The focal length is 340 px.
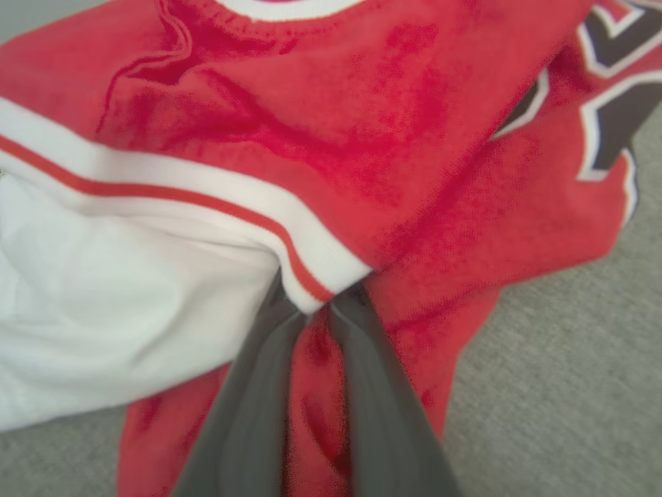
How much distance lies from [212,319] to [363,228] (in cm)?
4.4

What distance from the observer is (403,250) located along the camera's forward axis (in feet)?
0.292

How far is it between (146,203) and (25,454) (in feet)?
0.230

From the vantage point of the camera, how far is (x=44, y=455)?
77mm

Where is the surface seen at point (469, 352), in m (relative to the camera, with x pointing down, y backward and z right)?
(0.027, -0.092, 0.037)

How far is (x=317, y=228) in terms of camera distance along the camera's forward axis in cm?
8.6

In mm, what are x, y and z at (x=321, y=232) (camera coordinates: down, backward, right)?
(-4, -86, -2)

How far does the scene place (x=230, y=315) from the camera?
0.277ft

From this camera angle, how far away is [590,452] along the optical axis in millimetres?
85

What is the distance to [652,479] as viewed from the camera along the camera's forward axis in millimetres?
83

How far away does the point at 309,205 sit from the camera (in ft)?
0.288

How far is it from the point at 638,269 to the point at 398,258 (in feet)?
0.242

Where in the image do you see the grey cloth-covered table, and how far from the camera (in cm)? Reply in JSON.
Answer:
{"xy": [623, 358], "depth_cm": 9.5}

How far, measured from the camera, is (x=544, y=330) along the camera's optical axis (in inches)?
3.81

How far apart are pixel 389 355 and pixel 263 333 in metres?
0.027

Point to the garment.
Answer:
[307,139]
